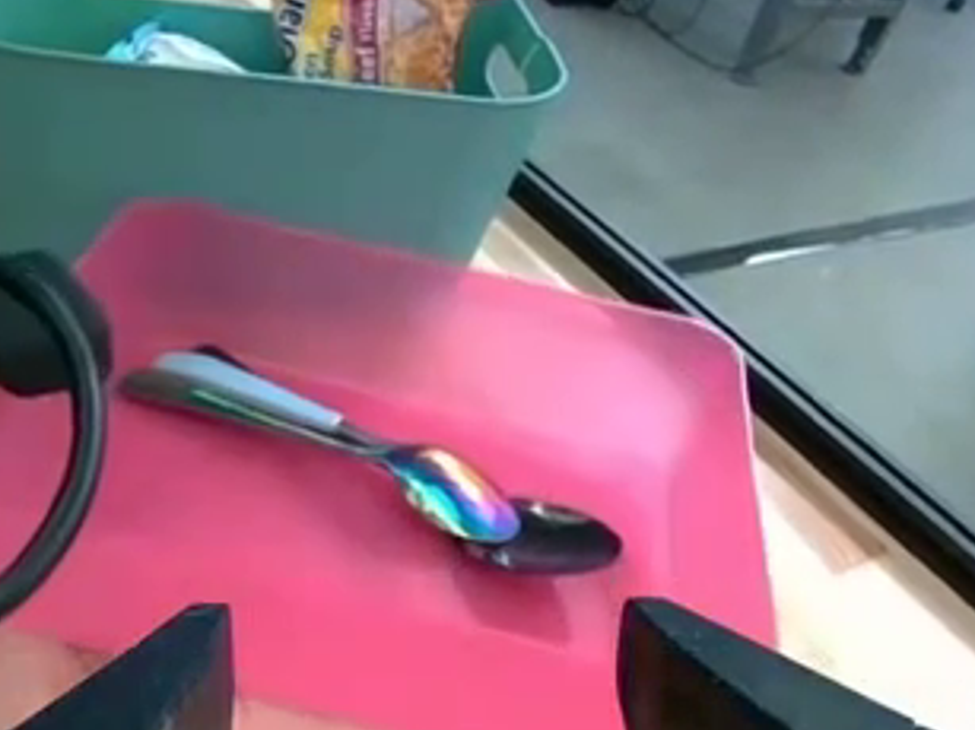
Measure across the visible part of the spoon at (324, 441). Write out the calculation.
Real span ≈ 19.7 cm
Endpoints: (153, 363), (598, 566)
Apparent span = √((598 - 153)² + (566 - 363)²) = 489 px
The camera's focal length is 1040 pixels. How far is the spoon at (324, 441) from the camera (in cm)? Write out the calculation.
Depth = focal length × real span / apparent span = 1040 × 19.7 / 489 = 41.9 cm
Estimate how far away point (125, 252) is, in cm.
42.8
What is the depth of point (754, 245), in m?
2.448
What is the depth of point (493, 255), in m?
0.569
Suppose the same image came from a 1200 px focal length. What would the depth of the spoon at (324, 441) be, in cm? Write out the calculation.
Depth = focal length × real span / apparent span = 1200 × 19.7 / 489 = 48.3 cm
